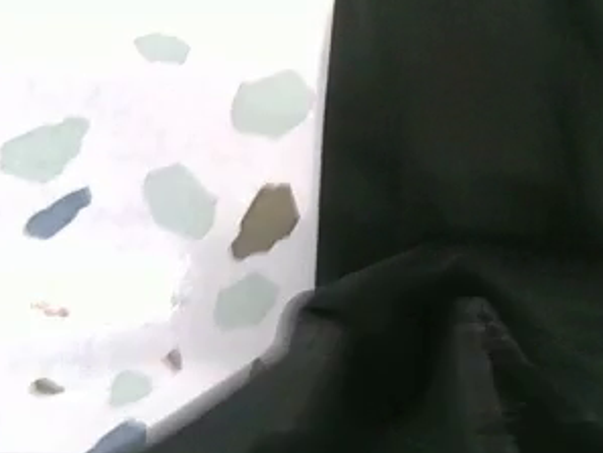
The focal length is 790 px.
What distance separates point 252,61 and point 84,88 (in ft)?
0.12

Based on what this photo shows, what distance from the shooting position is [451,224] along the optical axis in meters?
0.18

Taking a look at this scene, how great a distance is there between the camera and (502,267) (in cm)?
17.5

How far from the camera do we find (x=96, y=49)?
183 mm

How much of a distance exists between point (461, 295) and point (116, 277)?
80mm

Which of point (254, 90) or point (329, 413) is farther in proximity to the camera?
point (254, 90)

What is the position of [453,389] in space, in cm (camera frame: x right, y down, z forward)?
(3.5, 3.7, 18.1)

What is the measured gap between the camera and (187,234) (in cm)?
19.2

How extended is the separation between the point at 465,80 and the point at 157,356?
98 millimetres

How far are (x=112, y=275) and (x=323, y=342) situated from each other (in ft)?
0.29

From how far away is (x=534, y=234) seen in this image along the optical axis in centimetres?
17.7

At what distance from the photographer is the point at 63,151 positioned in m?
0.19

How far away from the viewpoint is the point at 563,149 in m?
0.17

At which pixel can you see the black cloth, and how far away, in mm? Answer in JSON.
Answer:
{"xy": [599, 53], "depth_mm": 166}

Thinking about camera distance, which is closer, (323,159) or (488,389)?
(488,389)

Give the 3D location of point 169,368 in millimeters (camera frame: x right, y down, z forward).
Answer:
(-30, 34, 199)

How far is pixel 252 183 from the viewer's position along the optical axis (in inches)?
7.44

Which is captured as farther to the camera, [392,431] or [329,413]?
[392,431]
